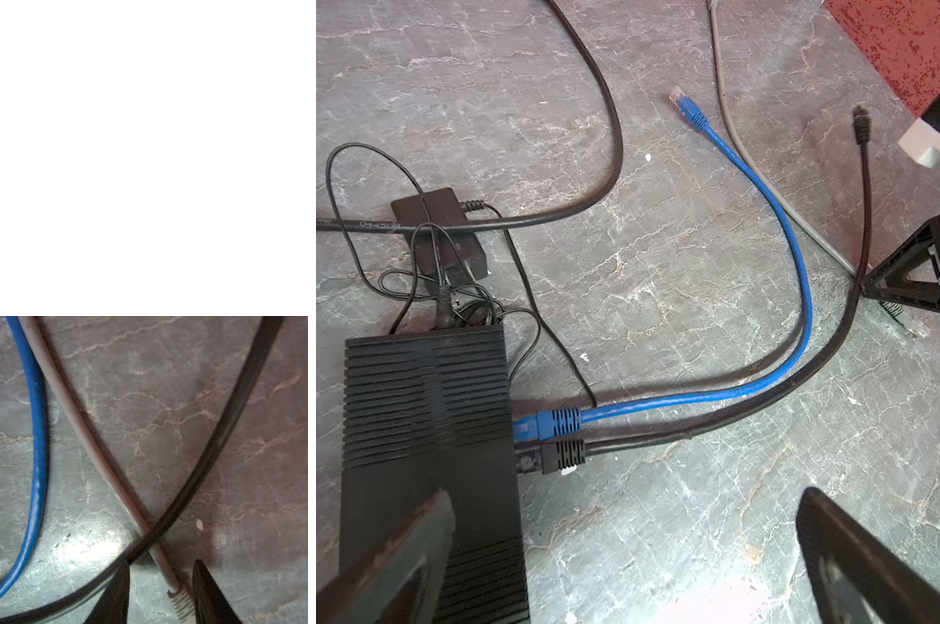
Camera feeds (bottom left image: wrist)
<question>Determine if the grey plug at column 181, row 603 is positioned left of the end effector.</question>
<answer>No</answer>
